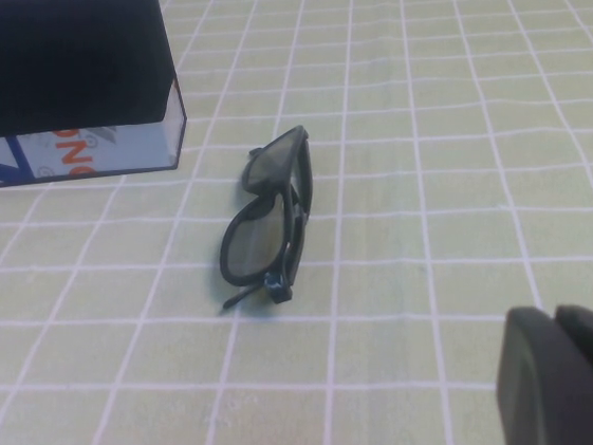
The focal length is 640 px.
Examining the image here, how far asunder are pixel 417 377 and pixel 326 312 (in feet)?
0.190

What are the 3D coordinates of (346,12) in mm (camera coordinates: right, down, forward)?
(48, -201, 620)

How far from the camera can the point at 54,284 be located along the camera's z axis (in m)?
0.350

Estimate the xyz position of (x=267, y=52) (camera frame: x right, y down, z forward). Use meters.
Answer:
(-0.025, -0.149, 0.566)

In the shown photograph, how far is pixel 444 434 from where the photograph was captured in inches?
9.96

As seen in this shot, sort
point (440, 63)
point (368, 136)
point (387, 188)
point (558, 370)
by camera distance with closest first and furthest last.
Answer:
point (558, 370)
point (387, 188)
point (368, 136)
point (440, 63)

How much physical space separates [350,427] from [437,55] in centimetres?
35.6

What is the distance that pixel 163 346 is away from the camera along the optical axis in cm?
30.8

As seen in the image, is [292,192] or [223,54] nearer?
[292,192]

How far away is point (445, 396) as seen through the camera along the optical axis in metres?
0.267

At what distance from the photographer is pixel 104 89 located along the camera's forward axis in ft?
1.406

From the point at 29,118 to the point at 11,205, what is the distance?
58 millimetres

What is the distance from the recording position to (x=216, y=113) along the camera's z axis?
0.489 metres

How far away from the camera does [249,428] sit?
267 mm

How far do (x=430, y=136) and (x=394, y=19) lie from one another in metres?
0.209

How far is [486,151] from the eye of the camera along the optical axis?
1.341 ft

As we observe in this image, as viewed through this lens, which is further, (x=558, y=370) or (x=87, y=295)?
(x=87, y=295)
